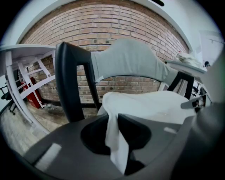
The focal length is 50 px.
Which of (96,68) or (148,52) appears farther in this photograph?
(148,52)

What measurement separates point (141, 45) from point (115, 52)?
0.725 ft

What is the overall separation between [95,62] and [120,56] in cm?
18.1

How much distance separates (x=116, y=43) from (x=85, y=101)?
70.2 cm

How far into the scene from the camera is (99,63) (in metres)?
0.182

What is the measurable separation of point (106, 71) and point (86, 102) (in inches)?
23.64

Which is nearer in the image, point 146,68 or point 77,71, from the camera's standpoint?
point 146,68

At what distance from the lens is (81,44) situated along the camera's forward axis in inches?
13.92

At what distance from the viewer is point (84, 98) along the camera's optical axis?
622 mm

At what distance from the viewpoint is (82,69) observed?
0.467m

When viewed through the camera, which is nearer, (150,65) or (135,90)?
(150,65)

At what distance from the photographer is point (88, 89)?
577mm

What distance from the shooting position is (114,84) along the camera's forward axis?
0.590m

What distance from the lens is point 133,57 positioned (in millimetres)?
305

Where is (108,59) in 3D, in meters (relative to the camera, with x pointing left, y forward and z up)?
(0.021, 0.232, 0.137)

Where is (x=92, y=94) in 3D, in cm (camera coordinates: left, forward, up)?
(8.1, 20.2, -2.2)

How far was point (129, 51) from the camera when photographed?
287 mm
